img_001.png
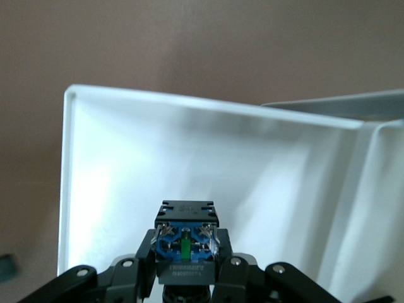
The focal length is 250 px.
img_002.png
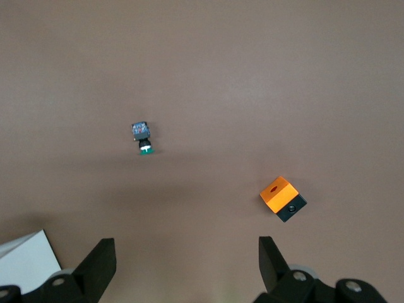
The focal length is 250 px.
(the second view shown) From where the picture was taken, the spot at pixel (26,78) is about 60.4 centimeters away.
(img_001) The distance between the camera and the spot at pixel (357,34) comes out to 33.6 centimeters.
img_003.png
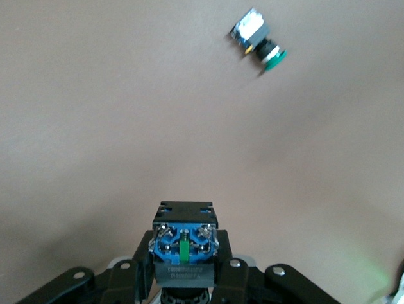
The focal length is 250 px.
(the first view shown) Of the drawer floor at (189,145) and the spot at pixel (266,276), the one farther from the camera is the drawer floor at (189,145).
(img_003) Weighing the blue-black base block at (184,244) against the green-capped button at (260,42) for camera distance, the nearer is the blue-black base block.
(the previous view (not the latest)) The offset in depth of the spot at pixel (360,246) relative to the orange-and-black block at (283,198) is 9.2 centimeters.
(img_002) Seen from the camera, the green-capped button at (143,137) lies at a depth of 59.4 centimeters.
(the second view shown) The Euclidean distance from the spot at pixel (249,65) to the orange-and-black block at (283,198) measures 32.4 centimeters.
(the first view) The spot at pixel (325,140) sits 14.5 centimeters from the camera.
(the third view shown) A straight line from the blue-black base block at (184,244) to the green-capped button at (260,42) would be 30.0 centimeters long.
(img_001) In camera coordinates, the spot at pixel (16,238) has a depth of 35.4 centimeters.
